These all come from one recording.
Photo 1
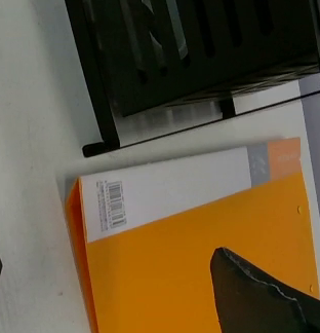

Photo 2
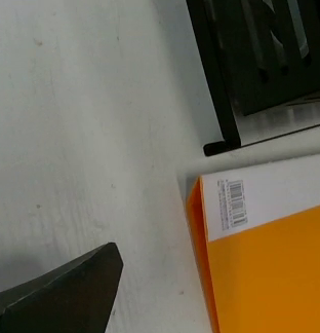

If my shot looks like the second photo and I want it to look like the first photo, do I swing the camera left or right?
right

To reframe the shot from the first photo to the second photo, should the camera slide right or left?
left

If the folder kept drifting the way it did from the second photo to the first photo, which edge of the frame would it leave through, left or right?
left

